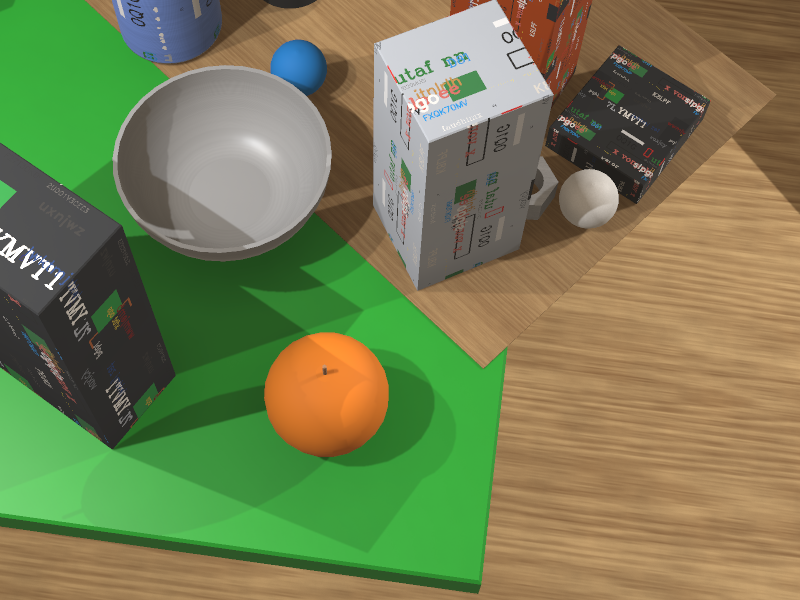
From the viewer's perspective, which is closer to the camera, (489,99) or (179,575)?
(489,99)

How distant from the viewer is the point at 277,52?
2.996ft

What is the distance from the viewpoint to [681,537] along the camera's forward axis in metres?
1.59

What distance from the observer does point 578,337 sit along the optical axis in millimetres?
1703

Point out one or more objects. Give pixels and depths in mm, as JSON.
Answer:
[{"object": "box", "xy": [627, 122], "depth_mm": 904}, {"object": "bowl", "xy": [222, 162], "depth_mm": 909}]

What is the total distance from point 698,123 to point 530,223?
5.70 inches

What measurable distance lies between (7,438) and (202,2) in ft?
1.05

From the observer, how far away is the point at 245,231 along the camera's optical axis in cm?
88.6

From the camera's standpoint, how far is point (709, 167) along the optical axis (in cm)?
181.6

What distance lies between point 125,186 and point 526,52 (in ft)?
0.94

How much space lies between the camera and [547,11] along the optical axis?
79.9 centimetres

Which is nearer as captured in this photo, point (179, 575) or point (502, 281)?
point (502, 281)

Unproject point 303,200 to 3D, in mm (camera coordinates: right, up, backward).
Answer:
(-65, 67, -881)

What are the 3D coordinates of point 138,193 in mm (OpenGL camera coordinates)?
(-174, 71, -872)

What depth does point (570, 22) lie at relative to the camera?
33.31 inches

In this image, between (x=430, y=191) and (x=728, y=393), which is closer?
(x=430, y=191)

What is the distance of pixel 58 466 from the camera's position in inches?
32.24

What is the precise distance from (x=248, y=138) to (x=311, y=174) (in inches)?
2.34
